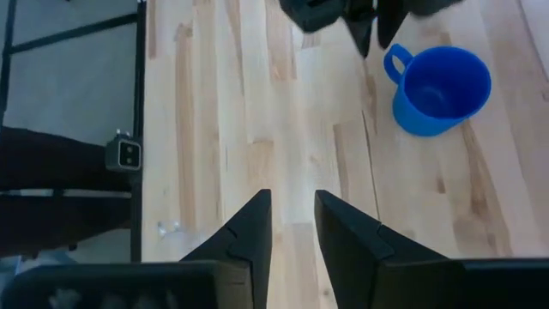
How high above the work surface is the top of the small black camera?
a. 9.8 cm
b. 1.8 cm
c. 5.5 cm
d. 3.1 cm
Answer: c
